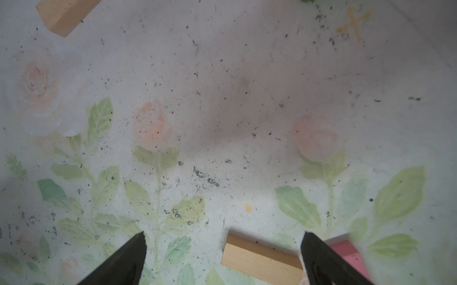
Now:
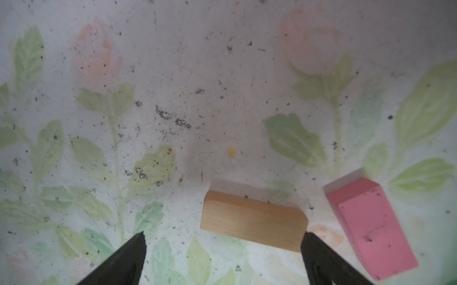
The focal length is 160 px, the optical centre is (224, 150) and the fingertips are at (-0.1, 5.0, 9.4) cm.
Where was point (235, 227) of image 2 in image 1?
[247, 267]
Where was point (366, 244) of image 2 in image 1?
out of view
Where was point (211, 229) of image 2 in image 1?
[229, 266]
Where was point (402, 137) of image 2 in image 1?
[379, 215]
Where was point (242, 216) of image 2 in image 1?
[254, 259]
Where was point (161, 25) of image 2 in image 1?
[204, 111]
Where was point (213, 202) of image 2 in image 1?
[232, 246]
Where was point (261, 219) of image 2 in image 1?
[268, 264]
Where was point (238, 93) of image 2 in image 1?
[257, 167]
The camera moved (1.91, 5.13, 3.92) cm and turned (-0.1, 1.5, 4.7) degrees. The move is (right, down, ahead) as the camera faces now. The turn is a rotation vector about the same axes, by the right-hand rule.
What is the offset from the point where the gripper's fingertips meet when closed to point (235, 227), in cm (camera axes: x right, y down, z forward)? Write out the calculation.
Match in image 1: (247, 267)
Lens distortion: small, but non-square pixels can throw off triangulation
Depth ≈ 11.7 cm
Right of the camera ≈ 0.8 cm
Down from the camera ≈ 5.3 cm
From the fingertips = (right, down, depth) - fingertips = (0.8, 5.3, 11.7) - (-0.1, 5.0, 9.4) = (0.9, 0.3, 2.3) cm
Between the fingers? no
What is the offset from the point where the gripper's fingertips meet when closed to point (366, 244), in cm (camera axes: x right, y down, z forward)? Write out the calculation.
Match in image 1: out of view, so can't triangulate
Depth ≈ 10.8 cm
Right of the camera ≈ 9.7 cm
Down from the camera ≈ 6.0 cm
From the fingertips = (right, down, depth) - fingertips = (9.7, 6.0, 10.8) - (-0.1, 5.0, 9.4) = (9.8, 1.0, 1.4) cm
Between the fingers? no
